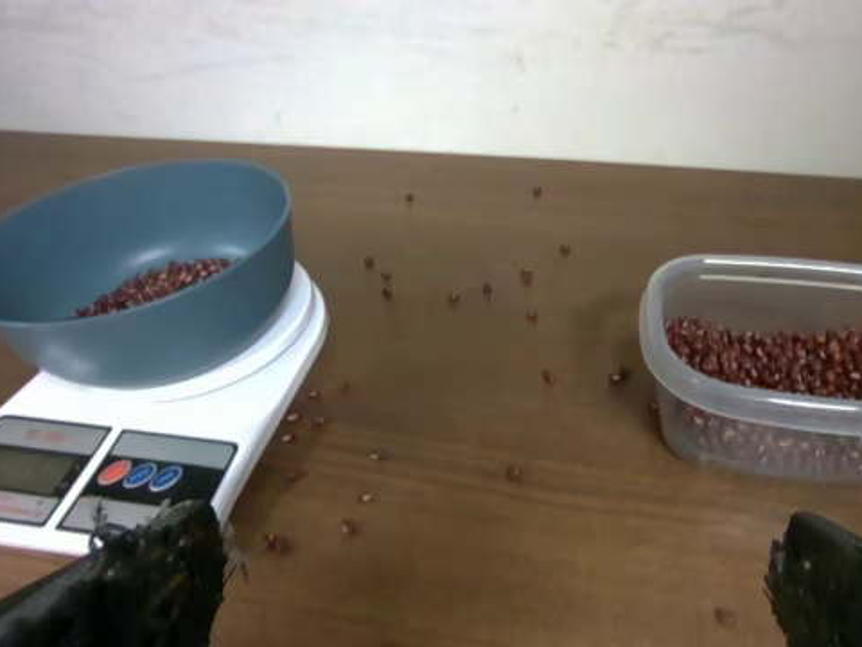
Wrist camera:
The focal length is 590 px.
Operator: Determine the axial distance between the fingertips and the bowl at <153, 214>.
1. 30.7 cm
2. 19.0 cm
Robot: 1. 30.7 cm
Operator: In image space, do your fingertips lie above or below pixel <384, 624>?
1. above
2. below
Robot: 1. above
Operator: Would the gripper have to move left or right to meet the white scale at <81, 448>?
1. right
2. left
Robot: 2. left
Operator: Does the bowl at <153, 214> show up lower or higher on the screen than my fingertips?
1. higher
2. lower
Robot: 1. higher
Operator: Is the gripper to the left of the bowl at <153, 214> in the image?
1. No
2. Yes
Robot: 1. No
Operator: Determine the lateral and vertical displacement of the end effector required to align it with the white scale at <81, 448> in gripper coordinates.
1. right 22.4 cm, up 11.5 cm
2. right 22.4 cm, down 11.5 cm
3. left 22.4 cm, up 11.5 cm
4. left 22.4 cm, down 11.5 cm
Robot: 4. left 22.4 cm, down 11.5 cm
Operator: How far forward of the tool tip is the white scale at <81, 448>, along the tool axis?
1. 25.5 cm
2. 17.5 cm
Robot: 2. 17.5 cm
